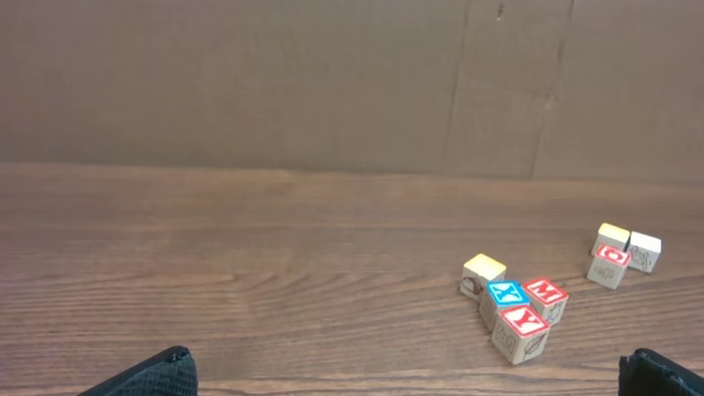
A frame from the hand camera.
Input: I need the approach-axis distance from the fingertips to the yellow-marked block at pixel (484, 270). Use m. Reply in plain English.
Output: 0.245 m along the approach axis.
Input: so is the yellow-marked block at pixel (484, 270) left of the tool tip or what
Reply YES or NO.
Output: NO
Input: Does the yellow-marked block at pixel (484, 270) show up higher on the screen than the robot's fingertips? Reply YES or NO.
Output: YES.
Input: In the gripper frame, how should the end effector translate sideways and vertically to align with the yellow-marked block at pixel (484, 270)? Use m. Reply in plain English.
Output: You'd move 0.071 m right and 0.128 m down.
